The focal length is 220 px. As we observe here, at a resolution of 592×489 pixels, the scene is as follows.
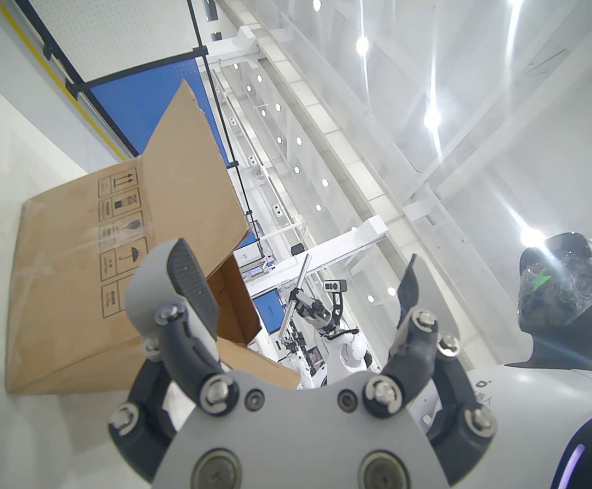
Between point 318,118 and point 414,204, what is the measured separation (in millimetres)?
4301

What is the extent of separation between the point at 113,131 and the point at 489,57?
668.8cm

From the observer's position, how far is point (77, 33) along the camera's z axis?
4.470ft

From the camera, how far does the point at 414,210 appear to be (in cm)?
693.2

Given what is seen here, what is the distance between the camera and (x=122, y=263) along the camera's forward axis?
0.209 metres

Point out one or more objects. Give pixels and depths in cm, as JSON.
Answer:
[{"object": "box", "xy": [91, 260], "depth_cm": 20.8}]

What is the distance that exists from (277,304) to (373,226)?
4.066 metres

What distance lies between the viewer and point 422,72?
5225 millimetres

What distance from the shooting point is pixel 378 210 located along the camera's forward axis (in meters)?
7.124

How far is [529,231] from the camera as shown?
4765 millimetres

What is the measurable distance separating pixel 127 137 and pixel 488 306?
337.37 inches

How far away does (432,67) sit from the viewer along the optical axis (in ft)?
16.445

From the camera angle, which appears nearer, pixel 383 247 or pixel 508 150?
pixel 508 150

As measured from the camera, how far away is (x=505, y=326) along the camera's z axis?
5.657m

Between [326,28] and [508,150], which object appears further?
[326,28]

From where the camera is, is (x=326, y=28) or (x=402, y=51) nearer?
(x=402, y=51)

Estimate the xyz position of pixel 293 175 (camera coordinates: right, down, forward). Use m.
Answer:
(-0.342, -2.708, 8.719)

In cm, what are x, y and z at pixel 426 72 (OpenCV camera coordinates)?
(303.9, -423.5, 517.5)
